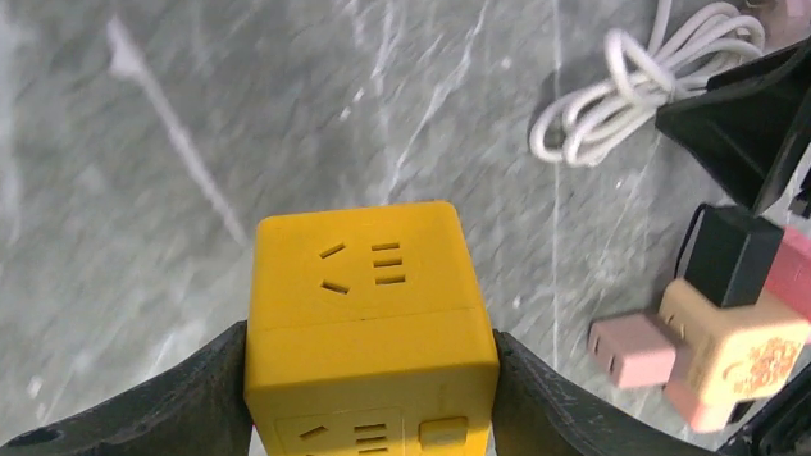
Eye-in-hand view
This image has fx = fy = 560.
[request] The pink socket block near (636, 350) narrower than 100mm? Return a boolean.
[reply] True
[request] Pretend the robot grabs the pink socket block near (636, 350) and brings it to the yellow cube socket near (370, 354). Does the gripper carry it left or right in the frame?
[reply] left
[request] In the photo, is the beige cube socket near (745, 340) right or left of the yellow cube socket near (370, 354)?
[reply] right
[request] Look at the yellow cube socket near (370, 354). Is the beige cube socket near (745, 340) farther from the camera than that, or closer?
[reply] farther
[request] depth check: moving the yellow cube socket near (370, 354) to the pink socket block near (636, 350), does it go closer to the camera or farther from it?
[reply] farther
